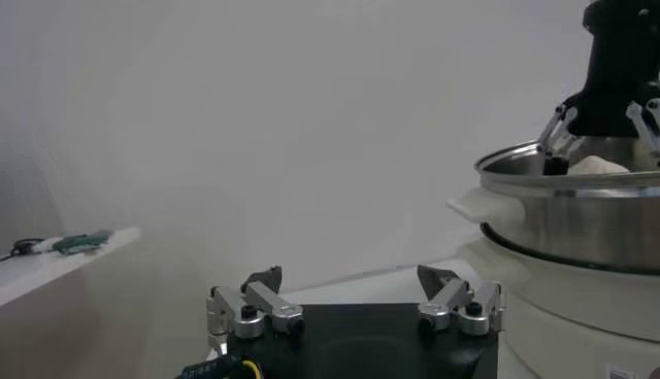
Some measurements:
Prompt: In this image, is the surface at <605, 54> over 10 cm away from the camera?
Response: Yes.

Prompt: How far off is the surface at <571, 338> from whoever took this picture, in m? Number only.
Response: 0.289

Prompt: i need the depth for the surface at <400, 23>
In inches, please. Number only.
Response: 23.6

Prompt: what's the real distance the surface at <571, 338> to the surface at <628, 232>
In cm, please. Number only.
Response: 11.0

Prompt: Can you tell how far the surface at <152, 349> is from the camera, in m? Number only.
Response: 0.741

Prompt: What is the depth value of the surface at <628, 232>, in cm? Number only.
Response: 23.5

